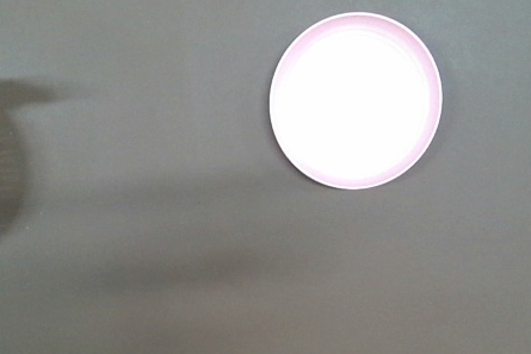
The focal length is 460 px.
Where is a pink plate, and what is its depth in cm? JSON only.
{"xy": [353, 100], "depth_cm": 54.0}
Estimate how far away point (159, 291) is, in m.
0.618
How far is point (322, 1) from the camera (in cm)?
52.2
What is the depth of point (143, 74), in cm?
54.9
